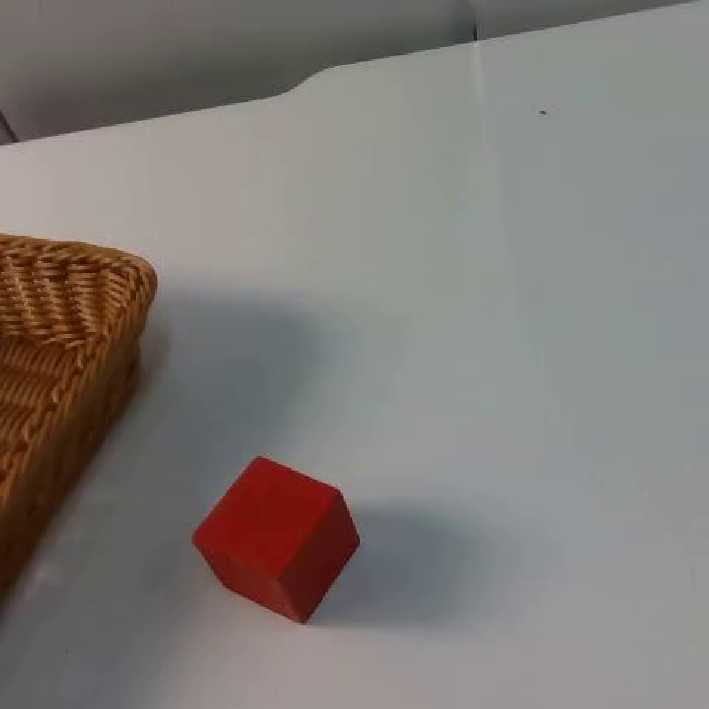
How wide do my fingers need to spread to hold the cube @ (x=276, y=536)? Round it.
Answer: 7 centimetres.
